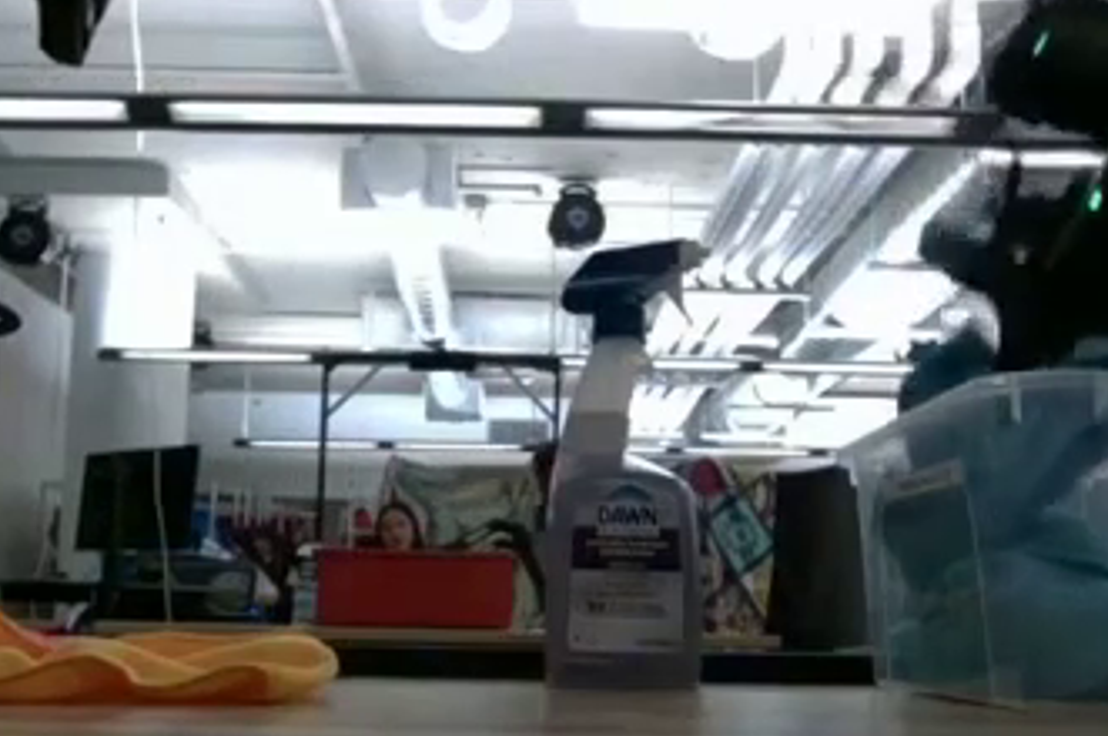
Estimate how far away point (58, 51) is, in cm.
51.3
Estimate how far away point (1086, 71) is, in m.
0.55
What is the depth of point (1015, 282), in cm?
53.4
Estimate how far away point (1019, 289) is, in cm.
53.6
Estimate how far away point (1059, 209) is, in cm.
57.3
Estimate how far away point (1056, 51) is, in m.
0.56
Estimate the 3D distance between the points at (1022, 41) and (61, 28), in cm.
47.9
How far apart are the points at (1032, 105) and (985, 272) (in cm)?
12.0
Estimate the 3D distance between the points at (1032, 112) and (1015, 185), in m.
0.04
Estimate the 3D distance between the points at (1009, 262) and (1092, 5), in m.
0.15
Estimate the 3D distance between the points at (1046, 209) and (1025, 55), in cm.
7.9
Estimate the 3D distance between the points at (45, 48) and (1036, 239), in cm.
50.7
